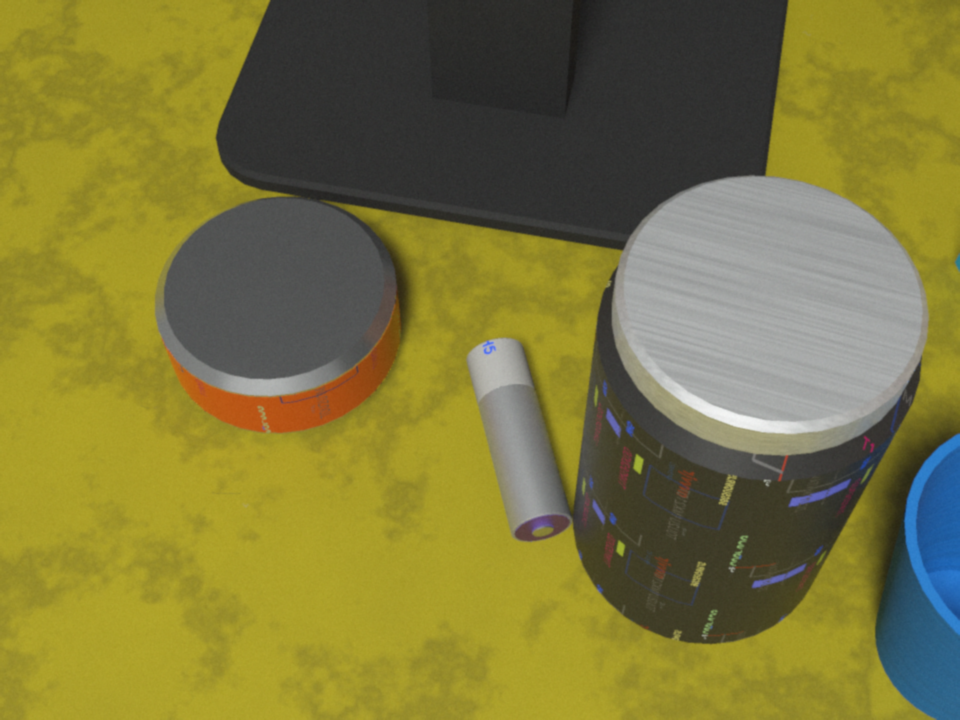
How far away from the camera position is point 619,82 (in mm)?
541

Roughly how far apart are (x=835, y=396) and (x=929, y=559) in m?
0.144

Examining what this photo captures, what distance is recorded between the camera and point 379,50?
552 millimetres

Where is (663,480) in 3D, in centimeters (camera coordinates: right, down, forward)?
(4.7, 3.1, 33.8)

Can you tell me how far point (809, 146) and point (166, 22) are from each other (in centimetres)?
28.1

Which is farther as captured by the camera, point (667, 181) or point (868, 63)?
point (868, 63)

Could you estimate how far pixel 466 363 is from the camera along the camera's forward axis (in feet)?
1.584

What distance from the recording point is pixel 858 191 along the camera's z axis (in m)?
0.523

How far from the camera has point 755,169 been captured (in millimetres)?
517

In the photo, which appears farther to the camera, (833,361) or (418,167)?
(418,167)

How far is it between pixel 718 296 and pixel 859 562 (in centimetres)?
15.9

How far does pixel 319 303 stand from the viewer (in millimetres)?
455

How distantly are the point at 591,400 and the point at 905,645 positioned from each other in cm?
12.2

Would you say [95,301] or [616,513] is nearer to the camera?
[616,513]

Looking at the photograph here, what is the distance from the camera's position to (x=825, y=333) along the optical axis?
31.8 cm

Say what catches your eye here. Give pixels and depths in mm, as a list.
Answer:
- battery (518, 441): 442 mm

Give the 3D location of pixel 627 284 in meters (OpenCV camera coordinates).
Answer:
(0.037, -0.019, 0.326)

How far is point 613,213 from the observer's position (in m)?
0.506
